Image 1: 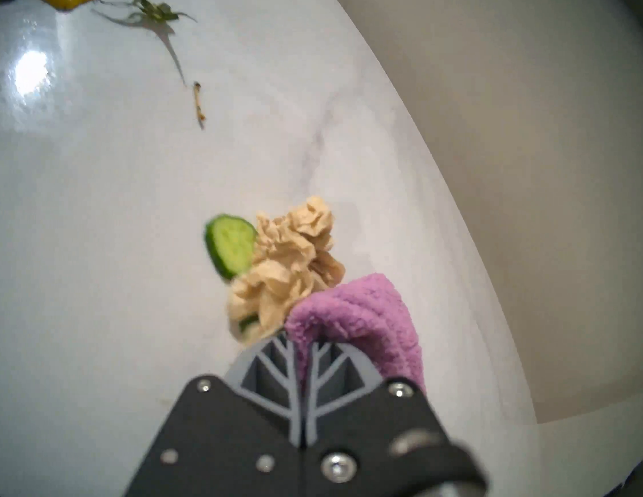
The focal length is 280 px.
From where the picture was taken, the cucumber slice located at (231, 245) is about 11.6 centimetres away.
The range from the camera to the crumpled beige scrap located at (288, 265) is 11.7 centimetres.
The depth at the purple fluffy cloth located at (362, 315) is 10.4 centimetres.
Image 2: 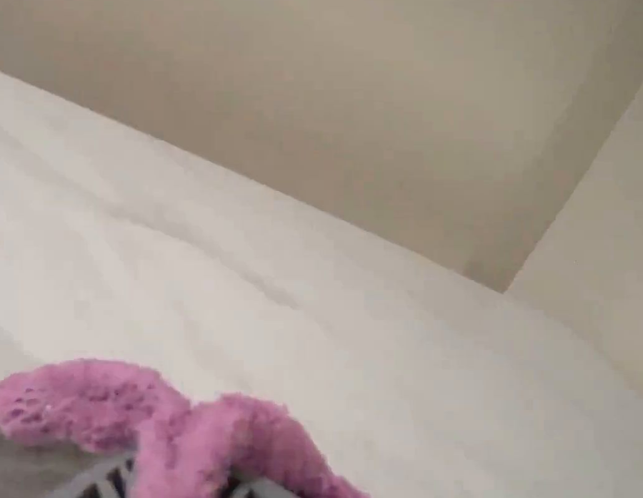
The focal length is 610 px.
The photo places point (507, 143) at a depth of 112.5 centimetres.
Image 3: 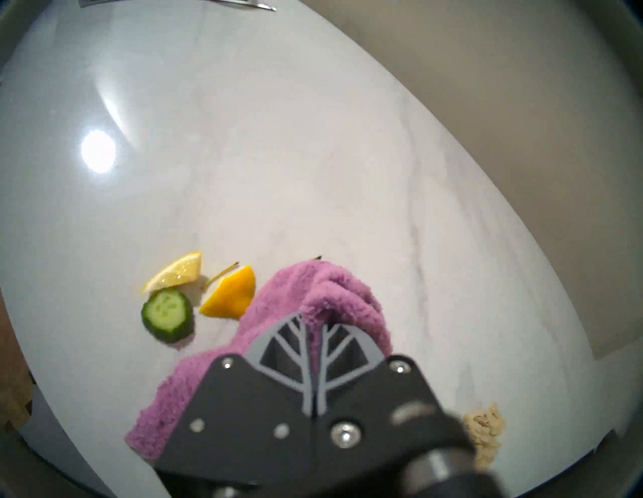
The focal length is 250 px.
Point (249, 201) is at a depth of 19.2 centimetres.
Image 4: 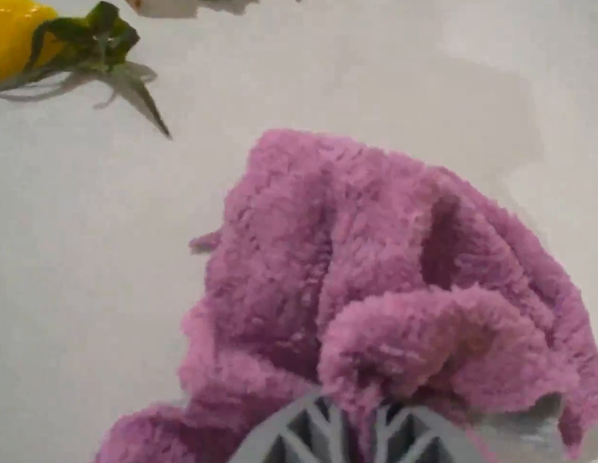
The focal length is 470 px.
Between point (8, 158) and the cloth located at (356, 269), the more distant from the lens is point (8, 158).
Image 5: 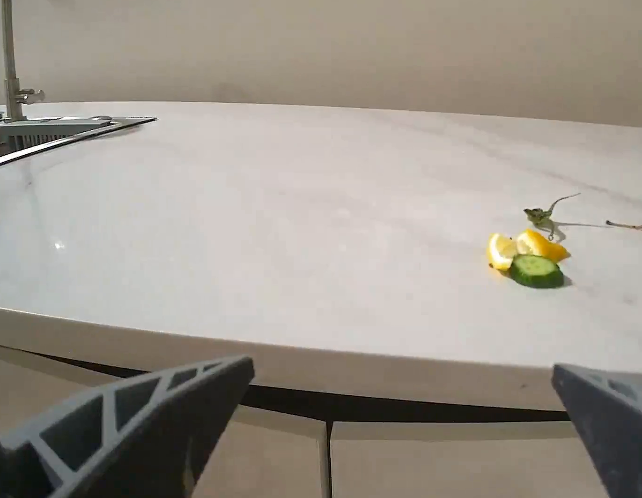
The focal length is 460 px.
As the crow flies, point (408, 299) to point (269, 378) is 7.2 centimetres.
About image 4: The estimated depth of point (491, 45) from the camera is 19.2 centimetres.
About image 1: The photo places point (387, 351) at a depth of 10.5 centimetres.
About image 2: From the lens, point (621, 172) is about 110.6 centimetres away.
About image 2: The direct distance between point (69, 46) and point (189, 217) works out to 48.8 centimetres.
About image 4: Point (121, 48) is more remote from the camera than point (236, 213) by 2.6 centimetres.
